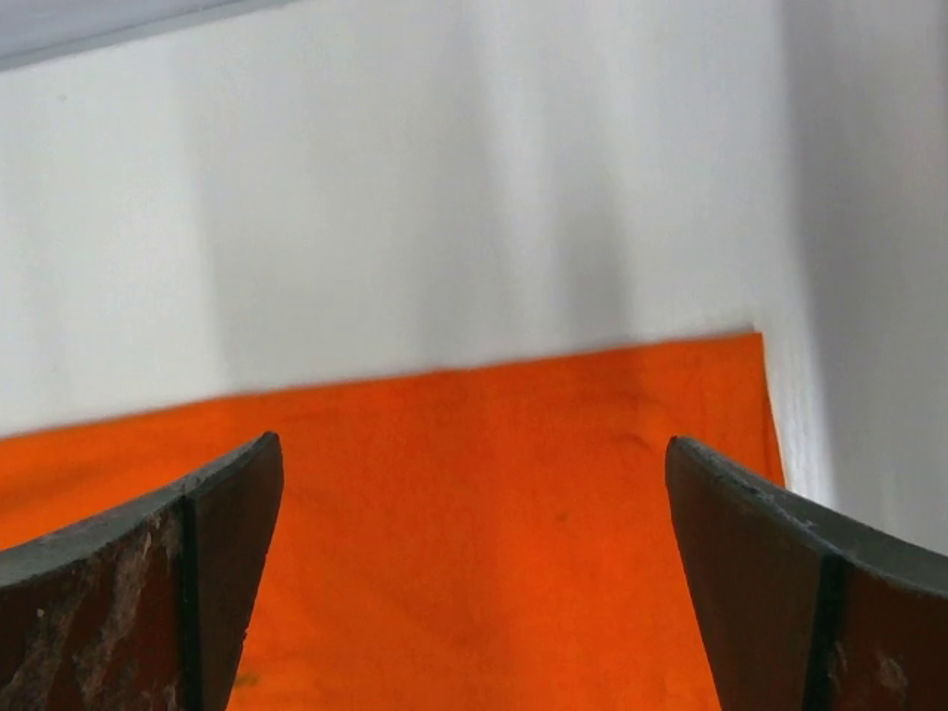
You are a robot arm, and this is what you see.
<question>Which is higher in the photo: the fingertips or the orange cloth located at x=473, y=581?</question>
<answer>The fingertips are higher in the photo.</answer>
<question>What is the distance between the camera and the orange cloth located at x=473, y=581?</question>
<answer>The depth of the orange cloth located at x=473, y=581 is 9.6 inches.</answer>
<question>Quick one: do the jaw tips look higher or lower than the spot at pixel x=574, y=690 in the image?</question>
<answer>In the image, the jaw tips appear higher than the spot at pixel x=574, y=690.</answer>
